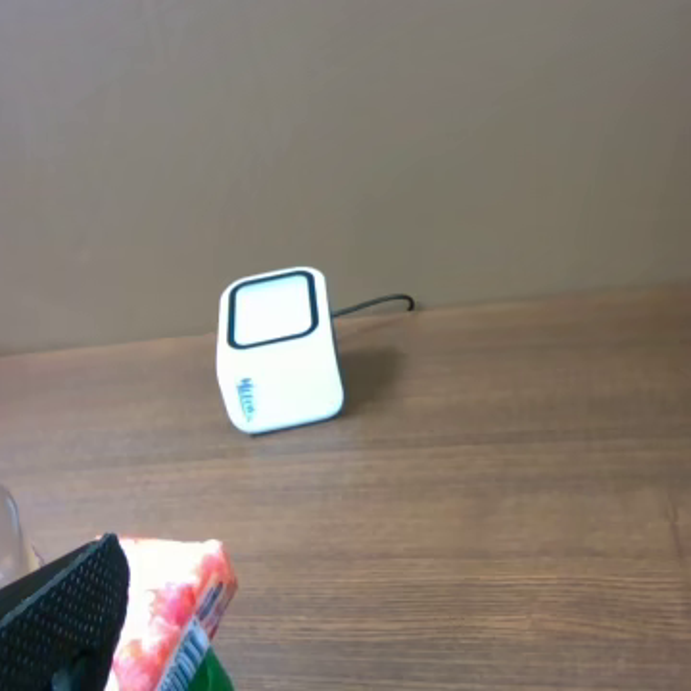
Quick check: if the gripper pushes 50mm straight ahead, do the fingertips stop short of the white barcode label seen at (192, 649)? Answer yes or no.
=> yes
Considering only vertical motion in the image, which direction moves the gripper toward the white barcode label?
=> down
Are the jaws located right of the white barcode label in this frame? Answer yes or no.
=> yes
